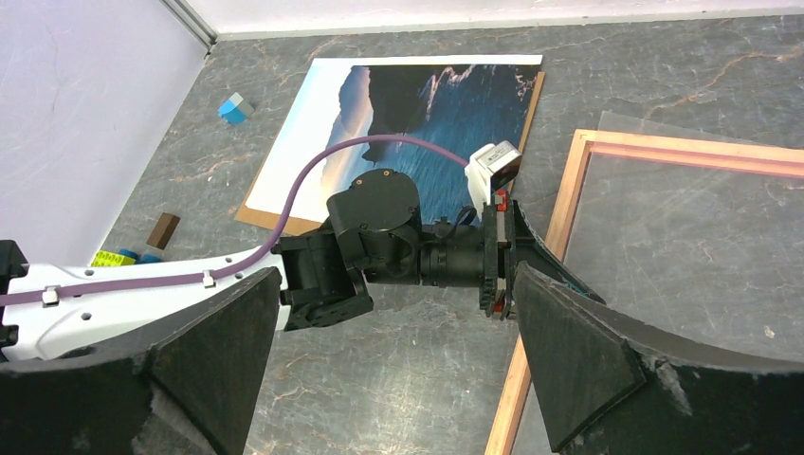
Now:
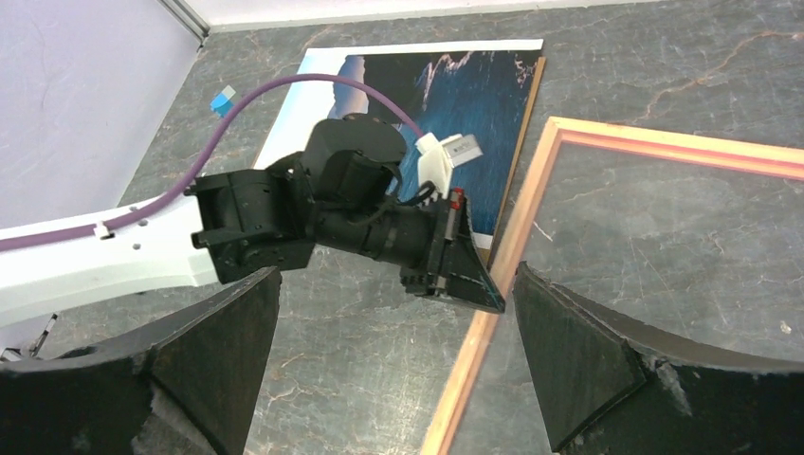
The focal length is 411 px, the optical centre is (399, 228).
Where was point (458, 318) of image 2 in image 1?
[459, 321]
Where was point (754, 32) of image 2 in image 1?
[741, 53]
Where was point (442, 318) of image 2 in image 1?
[443, 320]
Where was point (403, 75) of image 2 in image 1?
[407, 86]
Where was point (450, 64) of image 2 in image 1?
[453, 77]
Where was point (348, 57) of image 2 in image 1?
[353, 67]
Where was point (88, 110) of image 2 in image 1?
[97, 114]
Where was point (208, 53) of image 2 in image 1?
[215, 60]
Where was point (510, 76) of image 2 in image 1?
[511, 89]
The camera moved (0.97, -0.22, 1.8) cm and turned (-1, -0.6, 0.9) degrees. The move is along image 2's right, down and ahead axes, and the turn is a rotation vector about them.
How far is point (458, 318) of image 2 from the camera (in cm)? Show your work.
In image 1: (459, 321)
Lens distortion: small
With the camera's turn undone = (459, 321) rotated by (1, 0.6, -0.9) degrees = (465, 313)
Disparity in x = 465 − 458 = 7 px, too small to triangulate
Depth ≈ 44.5 cm
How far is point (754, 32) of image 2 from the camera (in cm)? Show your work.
In image 1: (741, 53)
Lens distortion: small
With the camera's turn undone = (741, 53) rotated by (1, 0.6, -0.9) degrees = (748, 37)
Disparity in x = 748 − 754 = -6 px, too small to triangulate
Depth ≈ 44.5 cm
